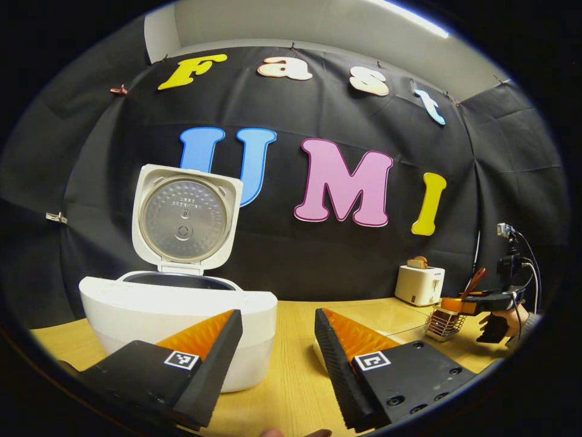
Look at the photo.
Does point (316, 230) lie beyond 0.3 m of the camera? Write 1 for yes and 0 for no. 1
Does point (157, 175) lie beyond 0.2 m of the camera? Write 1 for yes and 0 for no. 1
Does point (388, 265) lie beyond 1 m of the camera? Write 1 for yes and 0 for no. 0
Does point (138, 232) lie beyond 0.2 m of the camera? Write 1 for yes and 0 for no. 1
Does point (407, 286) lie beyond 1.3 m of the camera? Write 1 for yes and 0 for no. 0
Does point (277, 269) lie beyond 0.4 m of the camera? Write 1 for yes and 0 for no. 1
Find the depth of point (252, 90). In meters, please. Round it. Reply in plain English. 0.57 m, roughly.
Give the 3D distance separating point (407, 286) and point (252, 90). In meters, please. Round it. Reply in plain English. Around 1.04 m.
